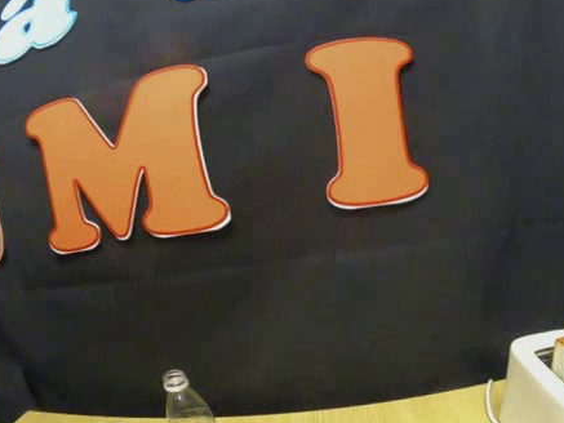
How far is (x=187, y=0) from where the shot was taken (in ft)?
2.041

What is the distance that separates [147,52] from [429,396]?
0.838 meters

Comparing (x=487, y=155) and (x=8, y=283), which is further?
(x=8, y=283)

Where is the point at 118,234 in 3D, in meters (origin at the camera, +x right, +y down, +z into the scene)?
(-0.290, 0.039, 0.688)

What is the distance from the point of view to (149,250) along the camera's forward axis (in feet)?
2.258

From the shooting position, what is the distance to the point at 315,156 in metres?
0.642

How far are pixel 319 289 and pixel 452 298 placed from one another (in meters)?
0.231

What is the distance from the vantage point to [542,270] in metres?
0.622

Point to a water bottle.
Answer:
[186, 412]

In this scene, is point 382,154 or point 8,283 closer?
point 382,154

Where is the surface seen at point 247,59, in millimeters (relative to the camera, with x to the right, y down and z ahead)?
(-60, -281, 631)

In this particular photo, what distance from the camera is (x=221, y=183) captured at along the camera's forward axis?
0.661 metres

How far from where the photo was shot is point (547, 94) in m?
0.582

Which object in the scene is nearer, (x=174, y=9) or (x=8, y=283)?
(x=174, y=9)

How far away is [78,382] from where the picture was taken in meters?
0.744

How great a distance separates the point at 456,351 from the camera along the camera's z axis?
0.659 meters

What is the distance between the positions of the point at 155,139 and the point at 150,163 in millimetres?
45

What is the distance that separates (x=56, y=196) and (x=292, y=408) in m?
0.636
